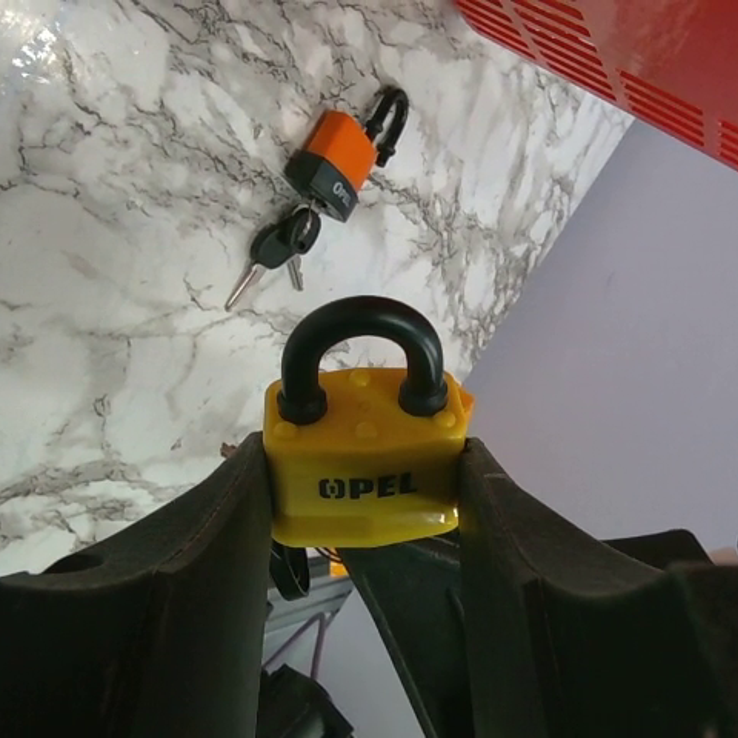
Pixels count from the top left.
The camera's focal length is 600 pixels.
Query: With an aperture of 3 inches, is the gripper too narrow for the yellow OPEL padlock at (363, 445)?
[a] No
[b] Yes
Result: [a]
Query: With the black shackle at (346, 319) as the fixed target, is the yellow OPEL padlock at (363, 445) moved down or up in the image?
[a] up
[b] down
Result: [a]
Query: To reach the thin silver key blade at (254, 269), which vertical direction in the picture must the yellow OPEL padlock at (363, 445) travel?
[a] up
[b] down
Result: [a]
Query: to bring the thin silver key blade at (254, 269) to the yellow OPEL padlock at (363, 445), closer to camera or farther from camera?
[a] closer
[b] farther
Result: [a]
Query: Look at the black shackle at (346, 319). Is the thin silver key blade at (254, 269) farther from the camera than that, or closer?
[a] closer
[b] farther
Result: [b]
